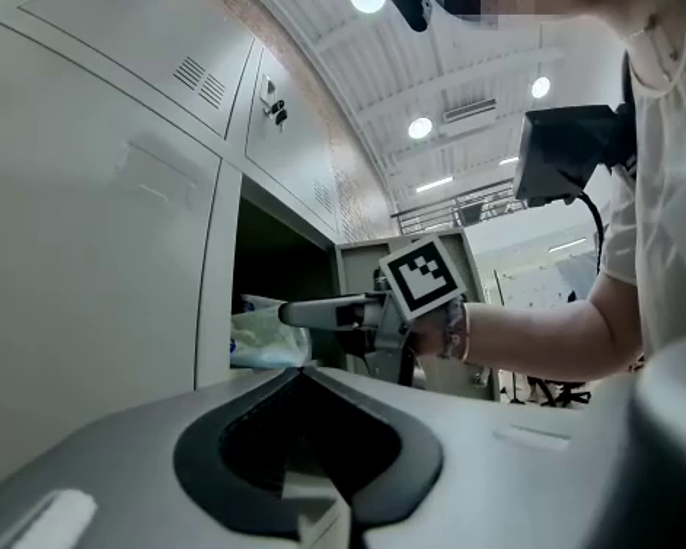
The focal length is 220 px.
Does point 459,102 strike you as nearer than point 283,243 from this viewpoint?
No

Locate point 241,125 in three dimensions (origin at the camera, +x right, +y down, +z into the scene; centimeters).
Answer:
(-12.2, -19.2, 22.6)

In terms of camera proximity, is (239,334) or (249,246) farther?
(249,246)

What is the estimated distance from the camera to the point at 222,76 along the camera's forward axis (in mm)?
205

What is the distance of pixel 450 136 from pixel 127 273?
5.964 metres

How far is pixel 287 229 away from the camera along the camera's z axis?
0.332m

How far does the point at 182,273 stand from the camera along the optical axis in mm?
130

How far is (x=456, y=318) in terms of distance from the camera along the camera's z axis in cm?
21.2

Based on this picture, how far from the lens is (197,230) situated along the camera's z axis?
14.8 centimetres

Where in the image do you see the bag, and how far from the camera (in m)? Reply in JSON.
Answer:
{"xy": [264, 334], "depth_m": 0.274}

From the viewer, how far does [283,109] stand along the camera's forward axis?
27.5 centimetres

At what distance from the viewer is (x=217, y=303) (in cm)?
15.4

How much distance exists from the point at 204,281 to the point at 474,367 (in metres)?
0.432

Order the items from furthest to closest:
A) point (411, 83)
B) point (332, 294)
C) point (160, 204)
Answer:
point (411, 83) > point (332, 294) > point (160, 204)

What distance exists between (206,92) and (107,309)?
25.6 cm

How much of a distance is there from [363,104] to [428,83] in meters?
1.360

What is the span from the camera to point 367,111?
3.843m

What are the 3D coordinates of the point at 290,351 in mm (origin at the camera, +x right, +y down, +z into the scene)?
(-67, 103, 276)
